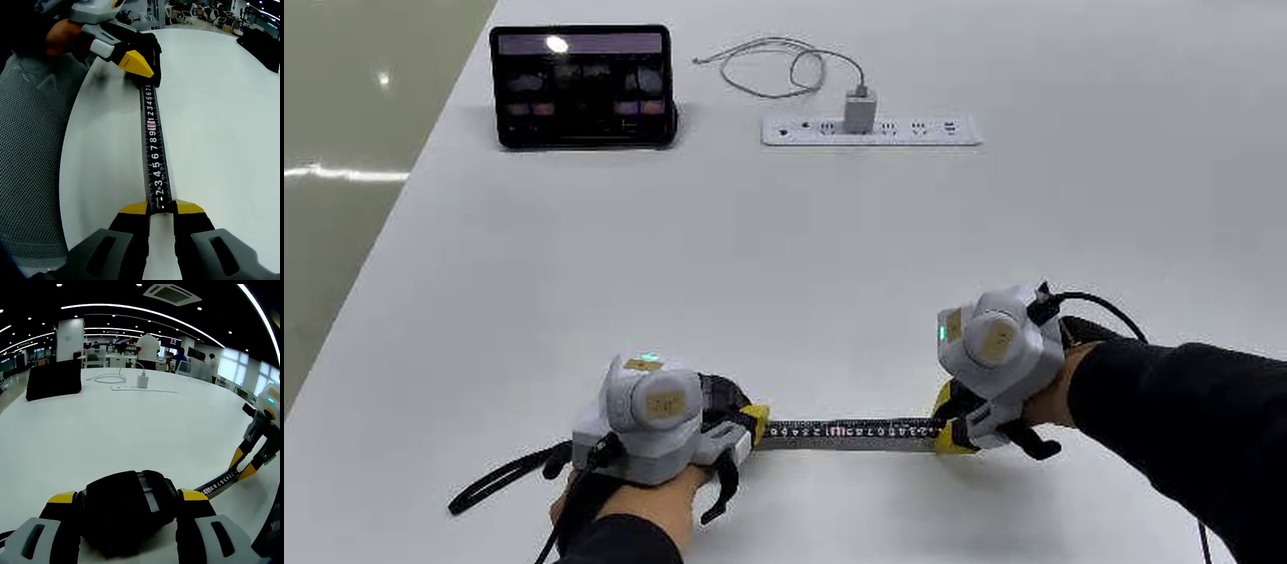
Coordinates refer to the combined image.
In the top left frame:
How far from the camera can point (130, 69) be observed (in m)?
0.151

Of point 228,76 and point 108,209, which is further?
point 228,76

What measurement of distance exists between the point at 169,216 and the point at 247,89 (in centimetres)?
26.4

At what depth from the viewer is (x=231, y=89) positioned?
16.8 cm

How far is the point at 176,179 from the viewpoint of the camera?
0.420 ft

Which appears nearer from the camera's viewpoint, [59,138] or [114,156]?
[114,156]

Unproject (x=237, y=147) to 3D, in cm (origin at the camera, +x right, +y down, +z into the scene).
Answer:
(12.7, 1.0, 12.5)

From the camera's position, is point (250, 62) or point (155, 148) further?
point (250, 62)

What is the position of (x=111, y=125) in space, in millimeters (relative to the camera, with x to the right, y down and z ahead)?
(-42, -22, 177)

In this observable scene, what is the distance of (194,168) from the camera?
129 mm

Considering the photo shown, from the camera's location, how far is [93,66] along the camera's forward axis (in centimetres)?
28.3

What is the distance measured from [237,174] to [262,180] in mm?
47

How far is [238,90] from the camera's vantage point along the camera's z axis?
0.539ft

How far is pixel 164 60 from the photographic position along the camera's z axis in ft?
0.758

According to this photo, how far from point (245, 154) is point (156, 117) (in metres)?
0.132

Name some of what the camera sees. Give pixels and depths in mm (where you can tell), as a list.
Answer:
- blade (154, 146): 137 mm
- grey mesh panel (18, 146)

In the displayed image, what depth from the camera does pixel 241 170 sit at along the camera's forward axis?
0.368 ft

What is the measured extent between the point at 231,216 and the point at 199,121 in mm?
131
